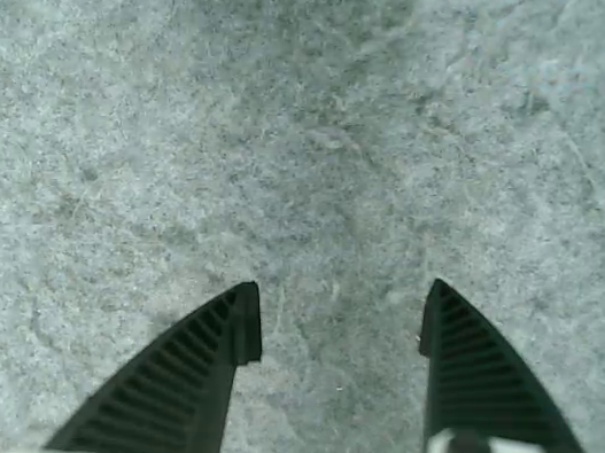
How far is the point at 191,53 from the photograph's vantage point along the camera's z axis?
18.5 cm

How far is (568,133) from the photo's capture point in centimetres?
19.7

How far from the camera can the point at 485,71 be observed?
18.9cm

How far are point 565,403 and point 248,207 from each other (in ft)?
0.543

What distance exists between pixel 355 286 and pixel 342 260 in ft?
0.041

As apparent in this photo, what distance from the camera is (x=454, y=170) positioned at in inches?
7.90

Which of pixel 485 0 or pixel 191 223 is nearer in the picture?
pixel 485 0

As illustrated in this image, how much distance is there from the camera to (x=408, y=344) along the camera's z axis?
0.224m

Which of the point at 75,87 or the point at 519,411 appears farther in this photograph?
the point at 75,87

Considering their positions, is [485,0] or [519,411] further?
[485,0]

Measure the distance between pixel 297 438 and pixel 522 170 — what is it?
0.496ft

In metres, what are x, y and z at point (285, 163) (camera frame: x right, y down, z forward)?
(-0.007, -0.024, 0.198)

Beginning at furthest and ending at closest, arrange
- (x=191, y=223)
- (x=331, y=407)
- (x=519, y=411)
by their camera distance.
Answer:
(x=331, y=407)
(x=191, y=223)
(x=519, y=411)

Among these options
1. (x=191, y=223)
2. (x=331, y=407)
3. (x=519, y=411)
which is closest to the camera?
(x=519, y=411)

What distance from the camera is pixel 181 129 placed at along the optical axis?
193 mm

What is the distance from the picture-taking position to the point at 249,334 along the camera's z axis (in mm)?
124

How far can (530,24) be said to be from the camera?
0.605ft

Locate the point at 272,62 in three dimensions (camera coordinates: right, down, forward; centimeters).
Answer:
(-1.1, -6.0, 18.6)

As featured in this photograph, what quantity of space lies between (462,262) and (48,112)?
171mm

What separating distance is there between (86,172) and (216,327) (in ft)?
0.369

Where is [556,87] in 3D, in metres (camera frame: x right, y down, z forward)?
(0.093, -0.051, 0.192)

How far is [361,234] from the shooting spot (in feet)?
0.681

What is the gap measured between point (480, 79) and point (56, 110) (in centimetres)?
15.7
